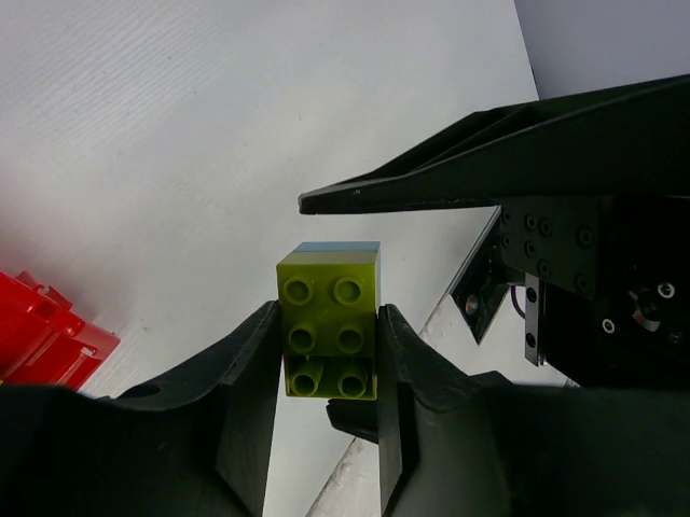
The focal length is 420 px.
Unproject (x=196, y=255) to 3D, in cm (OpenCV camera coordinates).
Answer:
(-10.5, -0.7, 30.6)

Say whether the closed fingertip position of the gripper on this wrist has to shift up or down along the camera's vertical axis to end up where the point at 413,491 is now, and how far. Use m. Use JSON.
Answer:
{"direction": "down", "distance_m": 0.020}

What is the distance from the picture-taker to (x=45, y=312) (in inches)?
7.25

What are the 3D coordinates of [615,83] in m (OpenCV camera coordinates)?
(0.401, -0.266, 0.608)

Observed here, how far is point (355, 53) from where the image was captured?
1.243 feet

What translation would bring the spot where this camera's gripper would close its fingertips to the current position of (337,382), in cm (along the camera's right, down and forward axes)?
(0.5, 2.2, -1.0)

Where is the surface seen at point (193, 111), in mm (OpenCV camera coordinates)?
(-102, -107, 290)

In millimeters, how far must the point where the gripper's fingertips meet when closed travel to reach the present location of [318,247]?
26

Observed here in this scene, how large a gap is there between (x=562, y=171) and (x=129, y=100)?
0.857 ft

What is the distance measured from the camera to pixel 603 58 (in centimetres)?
58.8

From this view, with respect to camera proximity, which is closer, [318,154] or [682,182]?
[682,182]

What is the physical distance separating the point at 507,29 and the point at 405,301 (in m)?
0.384

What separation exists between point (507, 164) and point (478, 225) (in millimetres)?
480

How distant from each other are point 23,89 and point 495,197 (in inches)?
10.09

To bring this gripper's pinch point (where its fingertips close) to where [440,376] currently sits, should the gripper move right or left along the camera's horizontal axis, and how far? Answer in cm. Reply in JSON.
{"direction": "right", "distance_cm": 2.5}

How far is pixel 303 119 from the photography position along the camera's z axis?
13.85 inches

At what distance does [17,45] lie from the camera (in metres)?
0.223

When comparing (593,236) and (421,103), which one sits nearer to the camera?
(593,236)

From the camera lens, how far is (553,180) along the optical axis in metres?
0.098

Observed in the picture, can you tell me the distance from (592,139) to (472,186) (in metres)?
0.028

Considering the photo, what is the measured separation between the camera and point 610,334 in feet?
0.418

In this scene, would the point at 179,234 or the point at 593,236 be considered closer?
the point at 593,236

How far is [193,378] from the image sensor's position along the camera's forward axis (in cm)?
8.2

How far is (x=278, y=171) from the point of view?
0.343m

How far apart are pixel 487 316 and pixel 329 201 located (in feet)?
1.746

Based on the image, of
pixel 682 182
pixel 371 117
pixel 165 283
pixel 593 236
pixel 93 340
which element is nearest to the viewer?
pixel 682 182

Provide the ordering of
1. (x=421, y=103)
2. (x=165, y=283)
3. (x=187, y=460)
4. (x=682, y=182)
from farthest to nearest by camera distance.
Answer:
(x=421, y=103), (x=165, y=283), (x=682, y=182), (x=187, y=460)
